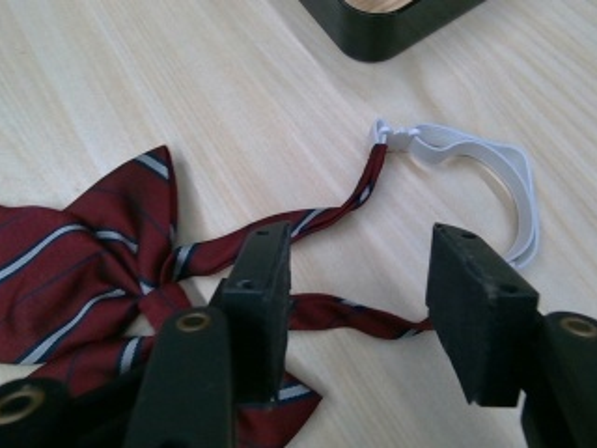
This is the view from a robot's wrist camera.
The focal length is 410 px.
- depth check: the spot at (327,206) beyond the spot at (194,40)?
= no
- What's the camera's distance to the spot at (66,271) in cm?
= 15.5
- From the camera, how far is the spot at (94,70) in cm?
= 19.7
- Judge whether the spot at (75,185) lies more than 40cm away from the camera.
= no
- At what distance from the camera does the spot at (409,49) appear in cm?
= 19.0
- Say the depth of the spot at (469,146). Give it in cm.
= 16.3
